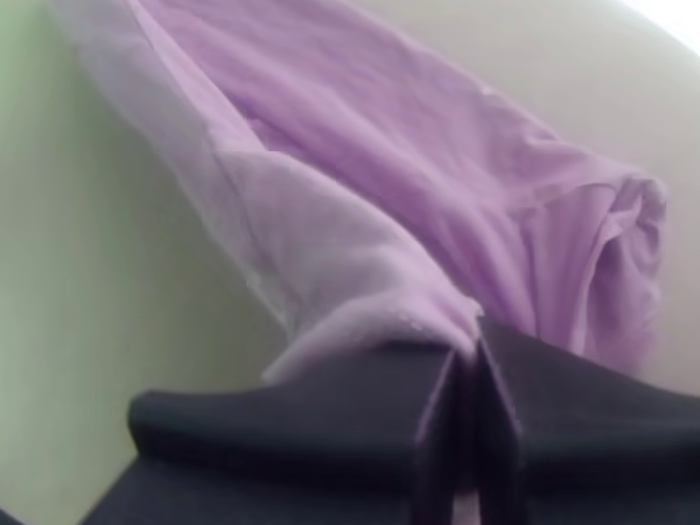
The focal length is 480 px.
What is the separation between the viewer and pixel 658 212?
9.00 inches

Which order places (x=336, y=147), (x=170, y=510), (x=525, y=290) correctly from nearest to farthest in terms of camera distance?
1. (x=170, y=510)
2. (x=525, y=290)
3. (x=336, y=147)

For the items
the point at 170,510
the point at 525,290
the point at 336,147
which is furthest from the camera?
the point at 336,147

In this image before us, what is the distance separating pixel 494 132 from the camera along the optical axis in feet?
0.882

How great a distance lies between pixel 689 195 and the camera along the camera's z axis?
0.249 metres

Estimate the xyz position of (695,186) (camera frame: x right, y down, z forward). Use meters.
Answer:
(0.220, -0.045, 0.250)

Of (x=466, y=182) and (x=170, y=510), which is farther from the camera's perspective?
(x=466, y=182)

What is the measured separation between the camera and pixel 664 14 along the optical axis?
0.294 m

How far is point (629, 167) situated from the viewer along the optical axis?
0.257 m

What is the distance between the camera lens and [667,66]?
27.9cm

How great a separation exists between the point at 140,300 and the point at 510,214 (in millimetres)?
220

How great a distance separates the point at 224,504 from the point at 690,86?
0.379 metres

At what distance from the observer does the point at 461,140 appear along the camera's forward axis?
10.69 inches

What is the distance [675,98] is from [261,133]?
0.287 meters

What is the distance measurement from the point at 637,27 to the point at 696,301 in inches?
8.74

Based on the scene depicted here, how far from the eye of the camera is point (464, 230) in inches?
9.40

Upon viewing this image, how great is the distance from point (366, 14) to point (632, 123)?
201mm

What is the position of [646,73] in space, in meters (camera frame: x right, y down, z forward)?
(0.209, -0.136, 0.278)

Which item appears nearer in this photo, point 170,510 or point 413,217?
point 170,510

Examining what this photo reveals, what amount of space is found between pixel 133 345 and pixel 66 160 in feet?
0.498

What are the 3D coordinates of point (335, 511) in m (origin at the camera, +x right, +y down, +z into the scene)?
(-0.003, 0.024, 0.043)

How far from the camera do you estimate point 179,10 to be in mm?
340
